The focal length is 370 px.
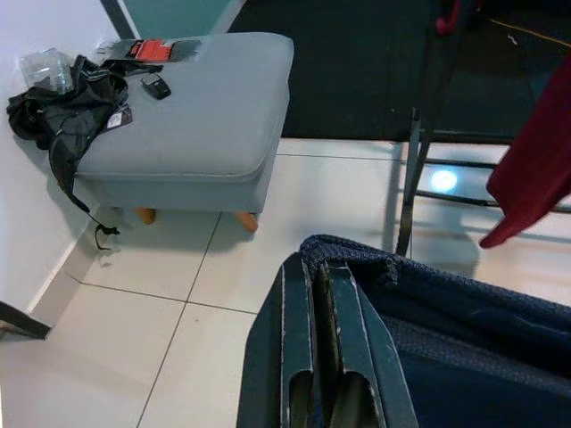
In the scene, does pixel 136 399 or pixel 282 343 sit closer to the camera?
pixel 282 343

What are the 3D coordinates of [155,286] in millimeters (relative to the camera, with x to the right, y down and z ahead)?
(-360, 204, 957)

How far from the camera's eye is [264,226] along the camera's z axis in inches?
40.44

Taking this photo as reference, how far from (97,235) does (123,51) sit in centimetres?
50.9

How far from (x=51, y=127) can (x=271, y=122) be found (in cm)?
46.4

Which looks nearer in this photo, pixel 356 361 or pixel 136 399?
pixel 356 361

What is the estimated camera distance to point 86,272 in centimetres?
99.3

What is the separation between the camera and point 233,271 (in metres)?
0.954

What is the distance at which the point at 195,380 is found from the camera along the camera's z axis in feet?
2.634

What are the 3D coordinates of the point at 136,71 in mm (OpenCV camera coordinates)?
(-396, -357, 926)

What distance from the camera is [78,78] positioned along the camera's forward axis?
80.4 centimetres

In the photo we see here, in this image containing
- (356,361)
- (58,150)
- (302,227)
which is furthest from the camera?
(302,227)

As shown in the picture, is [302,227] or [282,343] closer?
[282,343]

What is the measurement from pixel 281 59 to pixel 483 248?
26.91 inches

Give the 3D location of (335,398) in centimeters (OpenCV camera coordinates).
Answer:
(0.8, 3.6, 6.8)

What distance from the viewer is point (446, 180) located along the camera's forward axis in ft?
3.394

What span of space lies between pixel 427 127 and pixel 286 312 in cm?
66.3

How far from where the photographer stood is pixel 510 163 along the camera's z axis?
70.2cm

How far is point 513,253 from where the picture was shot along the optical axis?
877 millimetres

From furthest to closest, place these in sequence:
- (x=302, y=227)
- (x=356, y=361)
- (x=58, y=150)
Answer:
1. (x=302, y=227)
2. (x=58, y=150)
3. (x=356, y=361)

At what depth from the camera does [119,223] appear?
3.552 feet

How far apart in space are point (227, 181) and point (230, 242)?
313 mm

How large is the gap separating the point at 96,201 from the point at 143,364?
428 mm
